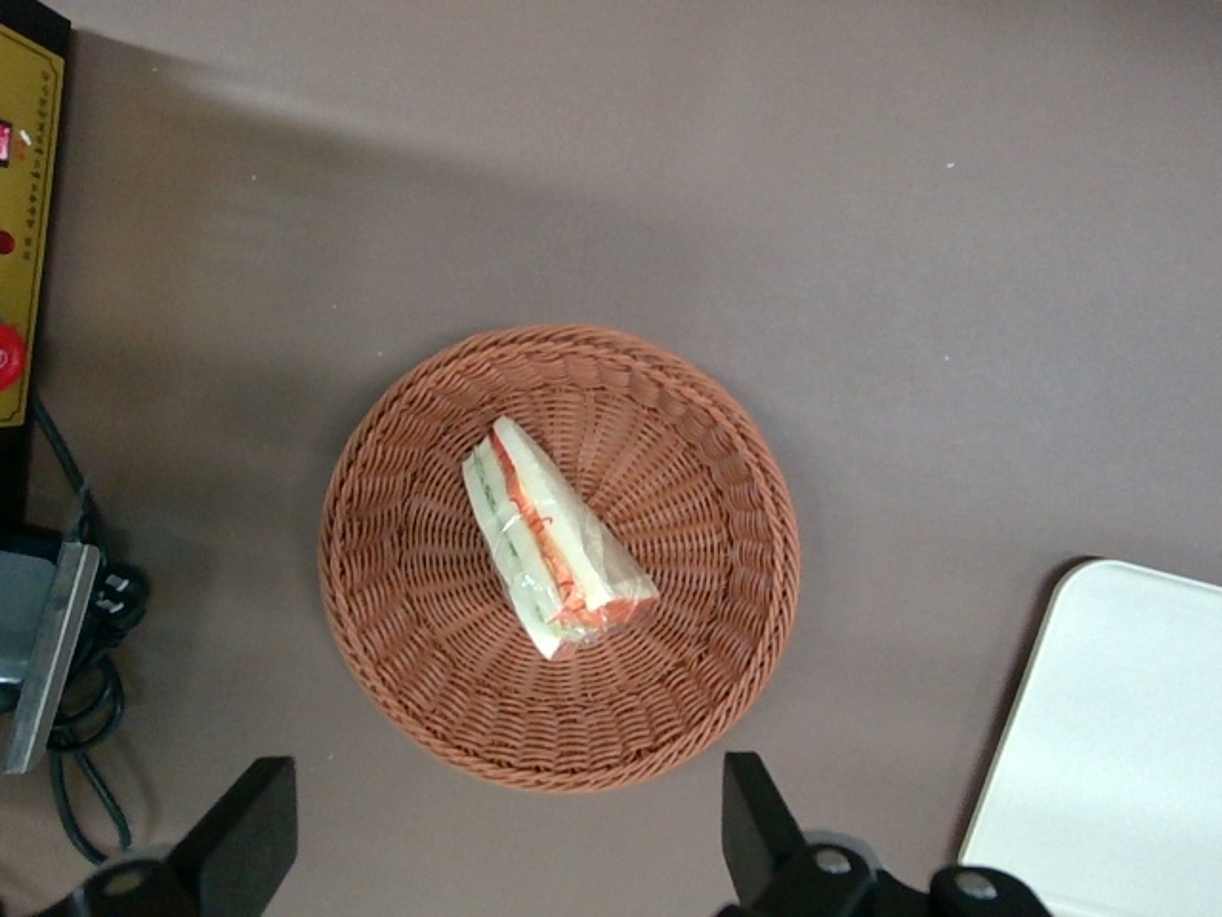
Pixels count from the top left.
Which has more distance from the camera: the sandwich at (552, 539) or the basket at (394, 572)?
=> The basket
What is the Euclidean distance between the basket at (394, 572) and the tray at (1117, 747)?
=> ~514 mm
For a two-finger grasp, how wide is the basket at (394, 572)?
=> ~292 mm
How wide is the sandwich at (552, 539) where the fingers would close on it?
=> ~63 mm
